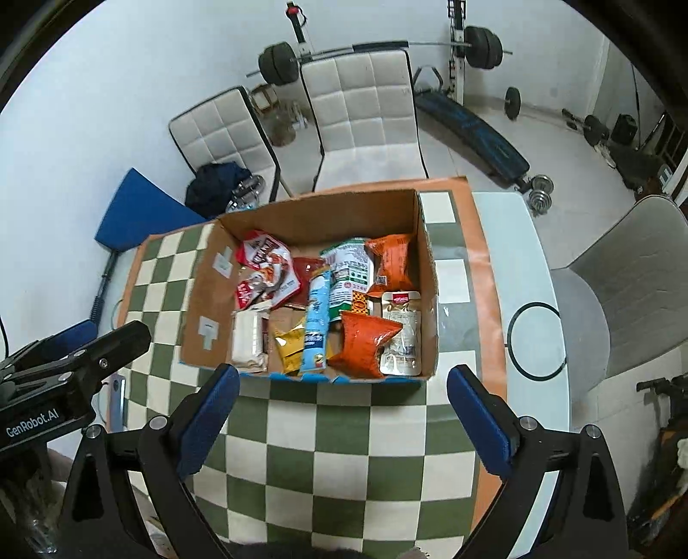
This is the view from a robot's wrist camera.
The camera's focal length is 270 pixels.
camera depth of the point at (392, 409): 327 mm
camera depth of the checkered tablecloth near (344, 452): 317 mm
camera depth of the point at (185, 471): 61 mm
